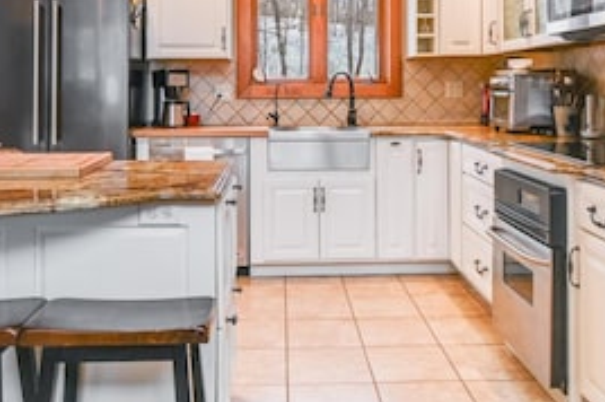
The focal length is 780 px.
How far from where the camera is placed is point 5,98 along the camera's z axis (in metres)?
4.35

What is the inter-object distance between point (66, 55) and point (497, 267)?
2.64 m

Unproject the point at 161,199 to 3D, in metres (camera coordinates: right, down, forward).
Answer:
(-0.38, -0.01, 2.12)

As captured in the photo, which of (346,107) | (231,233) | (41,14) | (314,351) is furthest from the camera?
(346,107)

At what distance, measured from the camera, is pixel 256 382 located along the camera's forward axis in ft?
10.4

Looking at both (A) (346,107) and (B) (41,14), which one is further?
(A) (346,107)

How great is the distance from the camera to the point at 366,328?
12.6 feet

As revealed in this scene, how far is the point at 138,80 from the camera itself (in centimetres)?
492

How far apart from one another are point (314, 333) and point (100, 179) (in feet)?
5.65

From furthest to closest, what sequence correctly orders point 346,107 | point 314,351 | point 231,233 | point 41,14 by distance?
point 346,107
point 41,14
point 314,351
point 231,233

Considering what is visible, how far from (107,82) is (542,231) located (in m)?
2.67

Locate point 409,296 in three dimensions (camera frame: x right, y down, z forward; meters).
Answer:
(0.59, 0.51, 4.40)

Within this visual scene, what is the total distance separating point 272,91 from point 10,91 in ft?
5.71

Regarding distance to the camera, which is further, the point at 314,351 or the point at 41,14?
the point at 41,14

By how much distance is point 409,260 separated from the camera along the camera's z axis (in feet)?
15.9

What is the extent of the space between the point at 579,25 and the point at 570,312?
1187 millimetres

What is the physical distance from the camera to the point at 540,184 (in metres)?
2.88

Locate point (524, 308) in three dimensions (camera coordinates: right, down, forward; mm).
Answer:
(858, 403, 3088)

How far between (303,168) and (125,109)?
111 cm

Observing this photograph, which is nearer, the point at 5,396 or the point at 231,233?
the point at 5,396

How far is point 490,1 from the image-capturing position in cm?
471

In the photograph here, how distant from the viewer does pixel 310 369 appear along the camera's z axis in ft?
10.9

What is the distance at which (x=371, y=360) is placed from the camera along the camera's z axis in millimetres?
3419
